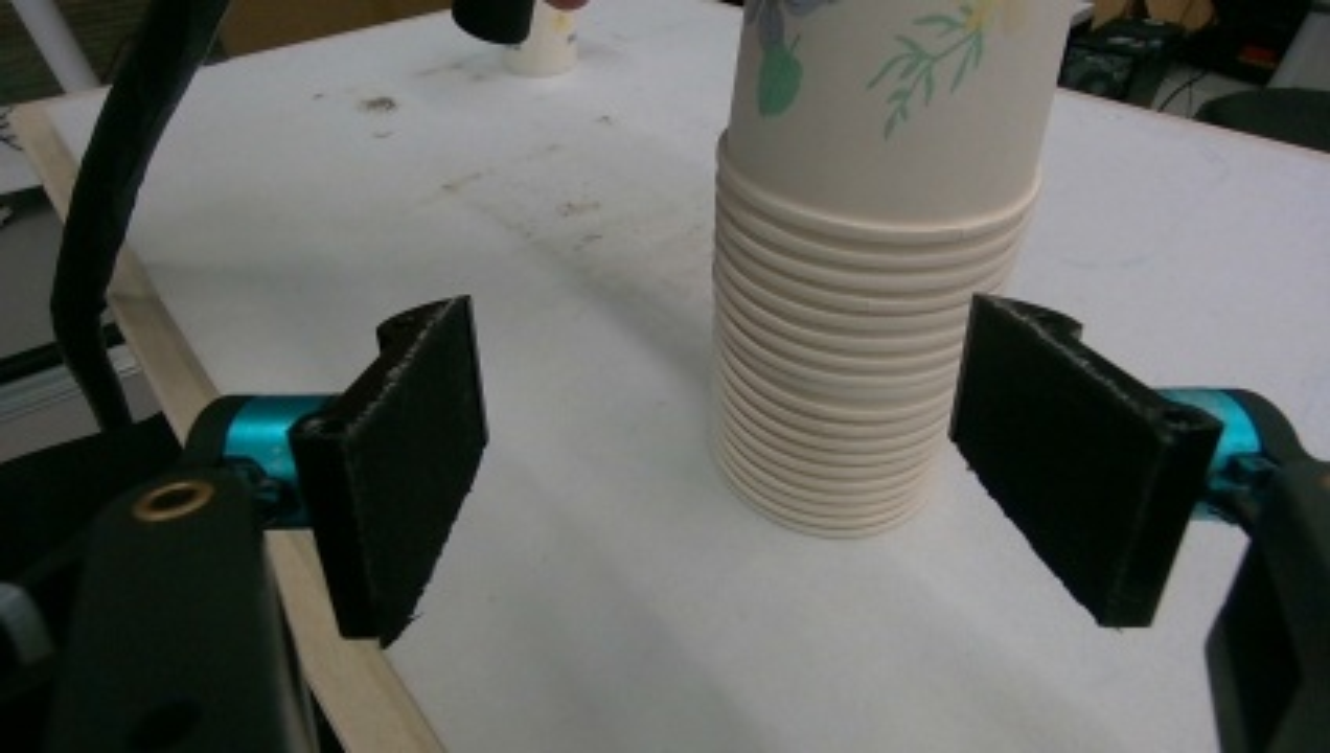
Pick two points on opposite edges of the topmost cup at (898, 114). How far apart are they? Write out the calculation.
True size ≈ 6.2 cm
Endpoints: (732, 114), (1046, 114)
Size in the image = 1046 − 732 = 314 px
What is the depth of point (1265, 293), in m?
0.277
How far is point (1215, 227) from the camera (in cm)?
31.6
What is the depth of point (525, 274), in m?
0.297
